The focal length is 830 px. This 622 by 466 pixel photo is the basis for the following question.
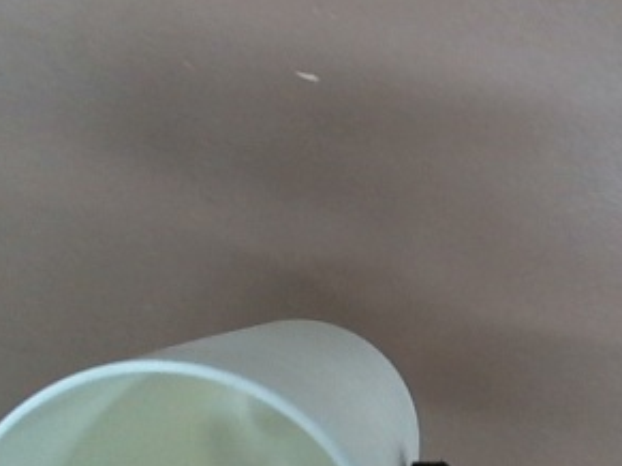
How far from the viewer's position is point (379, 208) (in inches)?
10.52

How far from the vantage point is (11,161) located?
29.3 cm

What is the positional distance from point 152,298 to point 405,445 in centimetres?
13.4

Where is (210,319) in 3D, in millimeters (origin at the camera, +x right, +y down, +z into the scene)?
(-32, 28, 283)

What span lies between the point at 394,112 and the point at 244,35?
0.178ft

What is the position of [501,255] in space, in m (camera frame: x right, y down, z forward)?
(0.061, 0.007, 0.260)

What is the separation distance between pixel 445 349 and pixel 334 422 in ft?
0.438

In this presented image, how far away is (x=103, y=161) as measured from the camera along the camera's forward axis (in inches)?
11.27

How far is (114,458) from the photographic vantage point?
183 mm

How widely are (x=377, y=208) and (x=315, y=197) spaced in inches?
0.81

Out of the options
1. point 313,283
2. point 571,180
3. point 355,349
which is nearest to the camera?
point 355,349

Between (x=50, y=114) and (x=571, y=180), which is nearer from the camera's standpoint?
(x=571, y=180)

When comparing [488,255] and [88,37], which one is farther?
[88,37]

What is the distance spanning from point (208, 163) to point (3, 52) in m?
0.078

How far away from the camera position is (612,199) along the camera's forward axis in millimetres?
250

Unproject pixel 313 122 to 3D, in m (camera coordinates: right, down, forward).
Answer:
(0.001, -0.036, 0.269)

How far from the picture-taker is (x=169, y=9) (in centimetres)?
27.6

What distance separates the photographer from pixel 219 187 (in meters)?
0.278

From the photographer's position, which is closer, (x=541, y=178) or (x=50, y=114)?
(x=541, y=178)

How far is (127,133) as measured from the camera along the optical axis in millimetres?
284

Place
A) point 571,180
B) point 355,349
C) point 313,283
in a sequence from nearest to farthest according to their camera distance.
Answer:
point 355,349 < point 571,180 < point 313,283

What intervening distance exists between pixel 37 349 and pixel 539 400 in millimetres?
168

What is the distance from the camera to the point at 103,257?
11.40 inches
